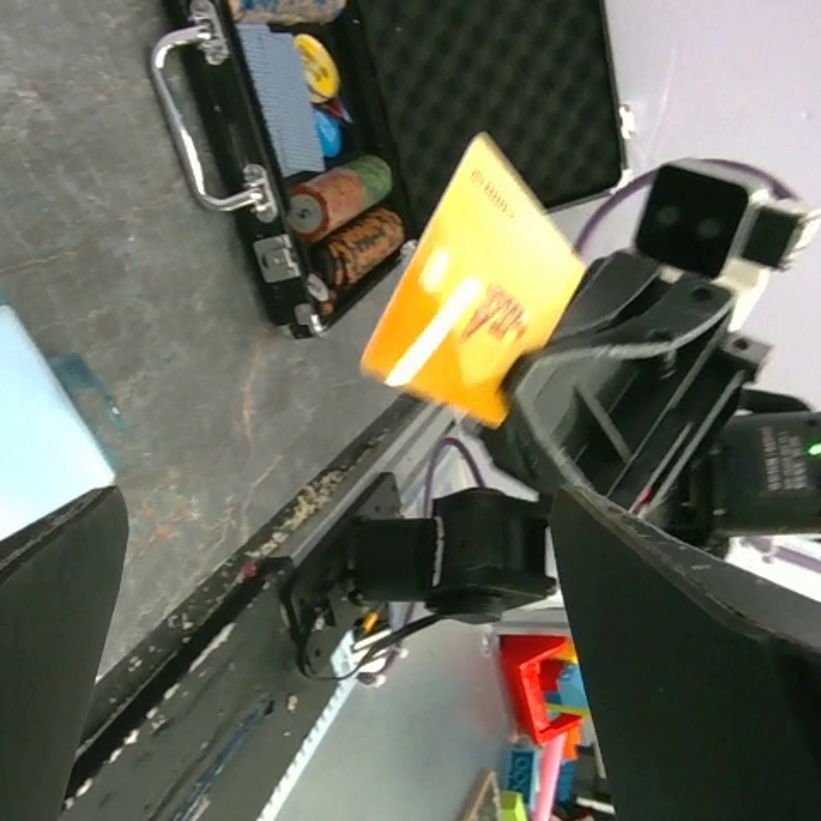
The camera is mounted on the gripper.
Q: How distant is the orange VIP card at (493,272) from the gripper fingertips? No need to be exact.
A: about 3 inches
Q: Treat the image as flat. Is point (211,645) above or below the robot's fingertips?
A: below
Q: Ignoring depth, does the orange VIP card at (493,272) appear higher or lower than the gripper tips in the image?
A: higher
